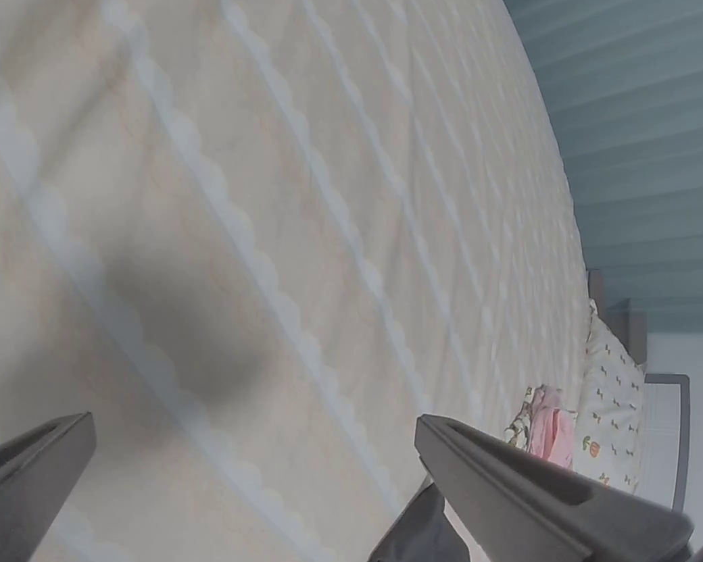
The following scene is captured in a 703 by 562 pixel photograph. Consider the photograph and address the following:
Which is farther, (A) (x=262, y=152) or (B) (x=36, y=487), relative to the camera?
(A) (x=262, y=152)

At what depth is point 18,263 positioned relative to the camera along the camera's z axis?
9.3 centimetres

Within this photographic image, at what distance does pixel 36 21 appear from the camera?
0.287 feet

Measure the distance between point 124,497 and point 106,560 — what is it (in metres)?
0.036

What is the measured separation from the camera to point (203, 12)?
0.157 metres

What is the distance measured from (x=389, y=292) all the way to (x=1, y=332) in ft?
0.803

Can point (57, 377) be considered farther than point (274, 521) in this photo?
No

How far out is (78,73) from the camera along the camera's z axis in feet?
0.349

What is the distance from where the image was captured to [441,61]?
0.395 metres

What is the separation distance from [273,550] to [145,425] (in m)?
0.128

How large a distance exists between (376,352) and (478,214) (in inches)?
9.77

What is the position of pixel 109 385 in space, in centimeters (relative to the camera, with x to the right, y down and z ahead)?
(-9.9, 4.7, 12.2)

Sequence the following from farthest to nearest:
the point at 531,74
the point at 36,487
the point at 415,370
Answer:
the point at 531,74 > the point at 415,370 > the point at 36,487

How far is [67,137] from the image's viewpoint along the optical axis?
0.347 feet

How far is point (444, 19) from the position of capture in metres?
0.436

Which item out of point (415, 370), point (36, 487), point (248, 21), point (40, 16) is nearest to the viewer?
point (36, 487)

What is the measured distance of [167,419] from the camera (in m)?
0.141

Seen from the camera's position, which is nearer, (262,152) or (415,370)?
(262,152)

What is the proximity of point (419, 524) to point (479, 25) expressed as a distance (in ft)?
2.558

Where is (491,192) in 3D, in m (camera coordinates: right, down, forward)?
(0.194, -0.116, 0.472)

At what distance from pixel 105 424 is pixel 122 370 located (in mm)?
25

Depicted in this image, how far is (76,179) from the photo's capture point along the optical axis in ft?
0.363

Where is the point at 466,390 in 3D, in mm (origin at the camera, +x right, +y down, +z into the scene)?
(129, 120, 389)
